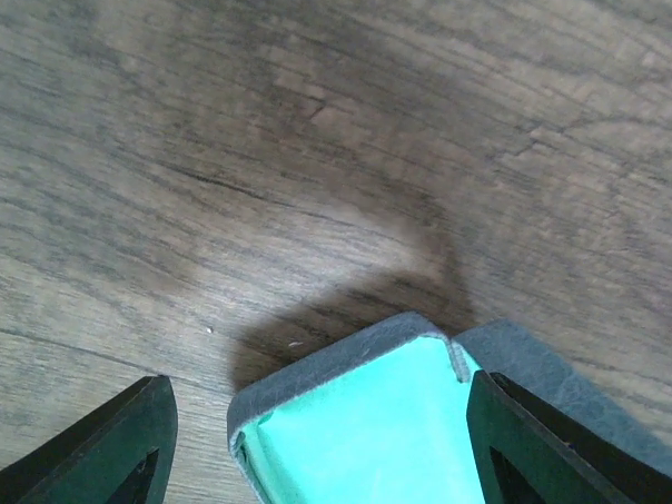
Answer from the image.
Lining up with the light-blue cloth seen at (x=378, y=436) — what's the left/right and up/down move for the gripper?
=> right 0.018 m, down 0.046 m
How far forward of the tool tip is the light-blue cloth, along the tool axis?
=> 0.030 m
